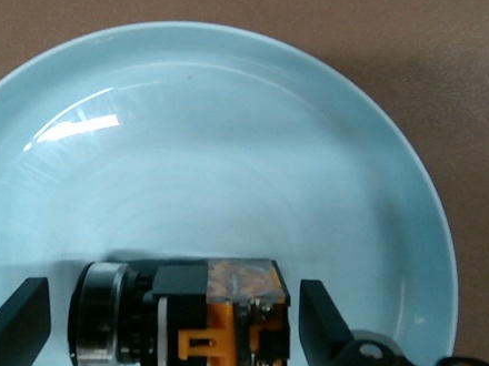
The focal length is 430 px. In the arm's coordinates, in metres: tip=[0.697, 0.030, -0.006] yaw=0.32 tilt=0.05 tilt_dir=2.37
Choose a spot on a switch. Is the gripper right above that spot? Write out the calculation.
Switch: at (187, 325)
Where the gripper would land: (174, 303)
Error right in the image ~ 0.007 m
Error up in the image ~ 0.009 m (as if seen from straight overhead; perspective puts the point's pixel below the landing spot)
Image right, in the arm's axes = (cos(yaw), sin(yaw)) = (cos(0.32), sin(0.32)) = (0.949, 0.315)
Image up, in the arm's axes = (-sin(yaw), cos(yaw)) = (-0.315, 0.949)
Move = error right * image right + error up * image up = 0.007 * (0.949, 0.315) + 0.009 * (-0.315, 0.949) = (0.004, 0.011) m
New position = tip + move = (0.697, 0.030) + (0.004, 0.011) = (0.701, 0.041) m
Length of the move = sqrt(0.004**2 + 0.011**2) = 0.012 m
Lined up (within 0.02 m)? 0.012 < 0.02, so yes
